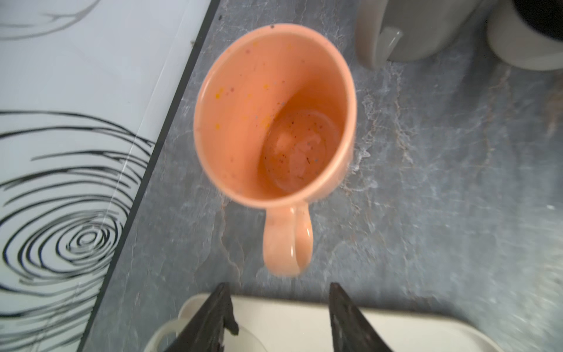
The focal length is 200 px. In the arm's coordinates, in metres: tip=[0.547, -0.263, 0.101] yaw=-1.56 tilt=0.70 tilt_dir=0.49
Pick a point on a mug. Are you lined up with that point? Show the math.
Mug: at (280, 166)
Going straight down, the gripper lands at: (313, 253)
Error right in the picture ≈ -0.027 m
Error up in the picture ≈ 0.074 m
Picture right, in the arm's axes = (cos(yaw), sin(yaw)) = (cos(-1.56), sin(-1.56)) = (0.011, -1.000)
Picture up, in the arm's axes = (-sin(yaw), cos(yaw)) = (1.000, 0.011)
Move = error right × picture right + error up × picture up = -0.027 × (0.011, -1.000) + 0.074 × (1.000, 0.011) = (0.074, 0.028) m
Goal = tip + move = (0.547, -0.263) + (0.074, 0.028) = (0.621, -0.235) m
Length of the move = √(0.074² + 0.028²) = 0.079 m
Lined up (within 0.02 m)? 0.079 ≥ 0.02, so no
